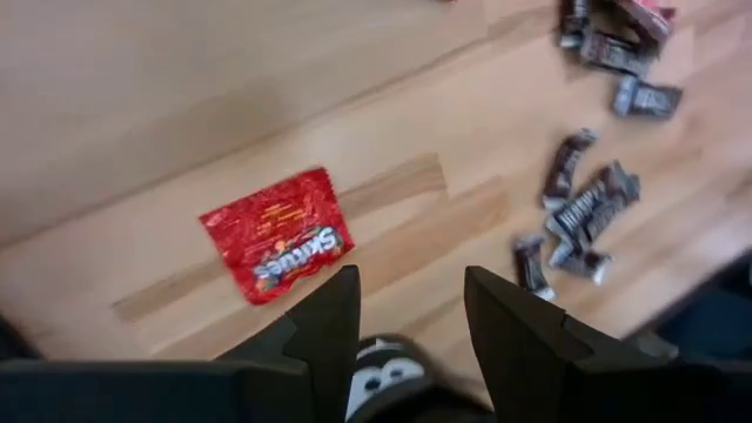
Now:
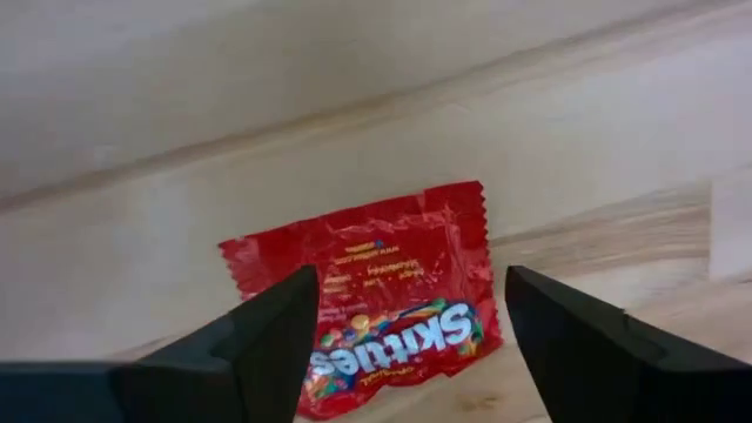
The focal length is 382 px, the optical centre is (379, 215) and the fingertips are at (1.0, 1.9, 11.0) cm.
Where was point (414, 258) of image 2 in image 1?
[300, 208]
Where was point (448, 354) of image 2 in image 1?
[326, 255]
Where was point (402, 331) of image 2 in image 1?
[301, 246]
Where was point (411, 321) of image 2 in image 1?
[305, 240]
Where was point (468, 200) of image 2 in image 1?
[320, 177]
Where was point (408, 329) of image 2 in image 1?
[303, 244]
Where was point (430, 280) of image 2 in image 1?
[310, 218]
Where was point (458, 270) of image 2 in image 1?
[323, 211]
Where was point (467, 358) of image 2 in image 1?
[336, 256]
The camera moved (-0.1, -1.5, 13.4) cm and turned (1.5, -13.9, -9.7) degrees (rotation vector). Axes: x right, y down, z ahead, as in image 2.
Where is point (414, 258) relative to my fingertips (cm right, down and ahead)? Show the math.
Same point in image 1: (300, 208)
Lens distortion: small
Corrected for the turn = (300, 208) rotated by (-1.5, 13.9, 9.7) degrees = (395, 213)
Disparity in y = 213 − 258 = -45 px
Pixels from centre = 213 − 215 = -2 px
Depth = (focal length × move down − pixels from centre × move ahead) ÷ disparity = (382 × (-1.5) − (-2) × 13.4) ÷ (-45) = (-573 − (-26.8)) ÷ (-45) = -546.2 ÷ (-45) = 12.1 cm
Right of the camera = (x − centre x) × depth ÷ focal length = (414 − 379) × 12.1 ÷ 382 = 1.1 cm
Down from the camera = (y − centre y) × depth ÷ focal length = (258 − 215) × 12.1 ÷ 382 = 1.4 cm
Offset = (right, down, depth) − fingertips = (1.1, 1.4, 12.1) − (1.0, 1.9, 11.0) = (0.1, -0.5, 1.1) cm
Would closing now pinch that exact spot? maybe
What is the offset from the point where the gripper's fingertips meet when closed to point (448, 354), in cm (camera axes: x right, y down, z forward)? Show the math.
Same point in image 1: (326, 255)
Lens distortion: small
Corrected for the turn = (326, 255) rotated by (-1.5, 13.9, 9.7) degrees = (412, 263)
Disparity in y = 263 − 354 = -91 px
Pixels from centre = 263 − 215 = 48 px
Depth = (focal length × move down − pixels from centre × move ahead) ÷ disparity = (382 × (-1.5) − 48 × 13.4) ÷ (-91) = (-573 − 643.2) ÷ (-91) = -1216.2 ÷ (-91) = 13.4 cm
Right of the camera = (x − centre x) × depth ÷ focal length = (448 − 379) × 13.4 ÷ 382 = 2.4 cm
Down from the camera = (y − centre y) × depth ÷ focal length = (354 − 215) × 13.4 ÷ 382 = 4.9 cm
Offset = (right, down, depth) − fingertips = (2.4, 4.9, 13.4) − (1.0, 1.9, 11.0) = (1.4, 3.0, 2.4) cm
Would closing now pinch that exact spot? no
